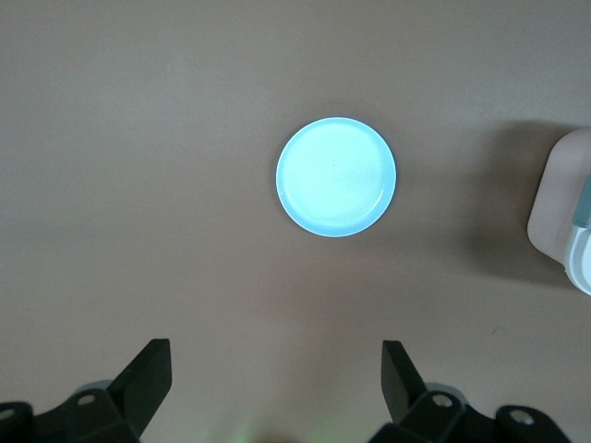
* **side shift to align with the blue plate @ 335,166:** Right 3 inches
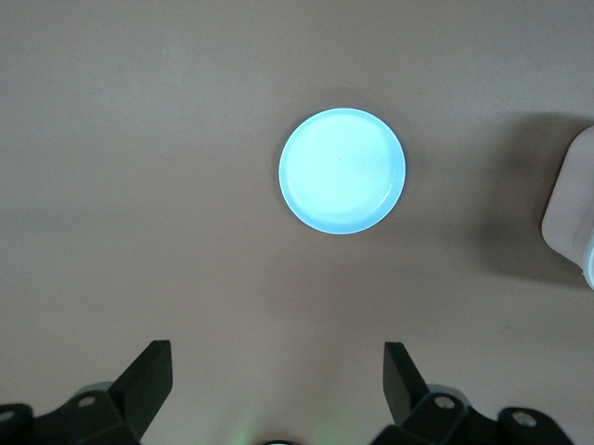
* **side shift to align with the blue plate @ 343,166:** Right 3 inches
